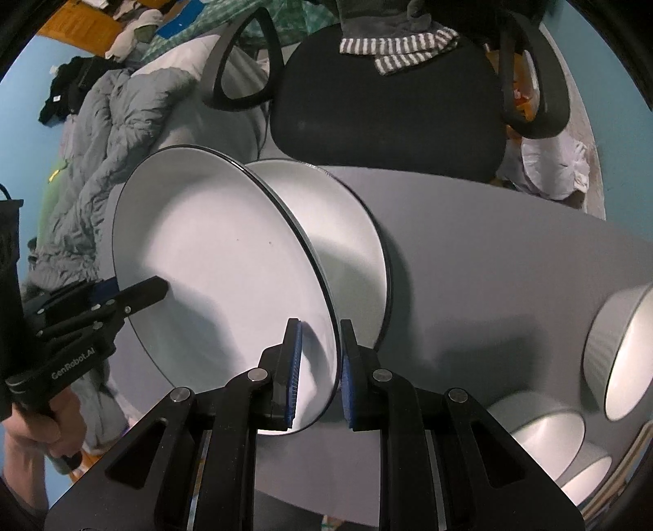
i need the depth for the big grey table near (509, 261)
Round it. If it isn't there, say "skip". 14 centimeters.
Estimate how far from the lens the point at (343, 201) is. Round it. 12 centimeters.
